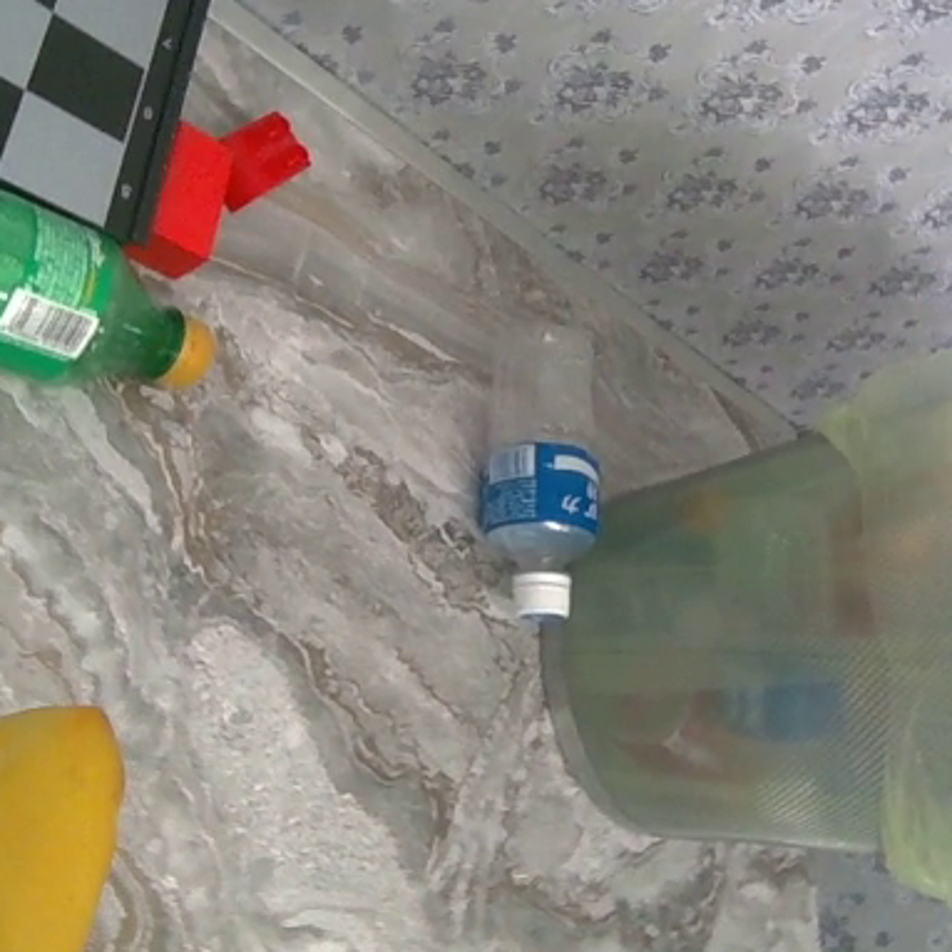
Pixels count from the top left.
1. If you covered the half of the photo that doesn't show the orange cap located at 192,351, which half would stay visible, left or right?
Left
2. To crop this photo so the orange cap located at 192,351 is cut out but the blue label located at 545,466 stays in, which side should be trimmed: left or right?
Left
